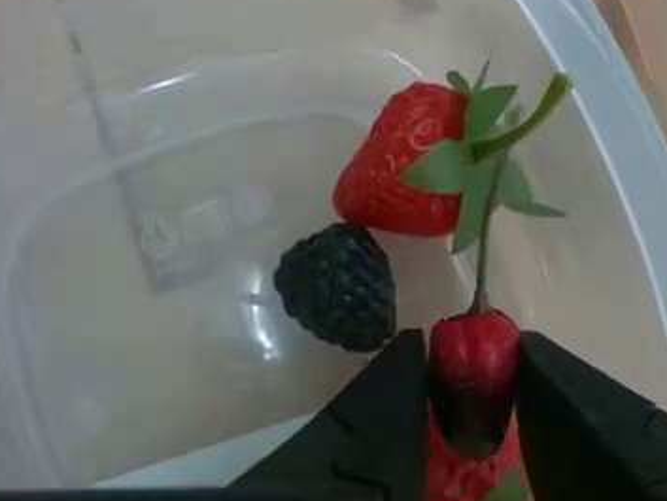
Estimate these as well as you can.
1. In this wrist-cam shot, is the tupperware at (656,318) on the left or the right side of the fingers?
right
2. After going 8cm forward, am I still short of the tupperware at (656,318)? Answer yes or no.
no
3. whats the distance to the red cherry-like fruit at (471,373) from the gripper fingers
about 0.017m
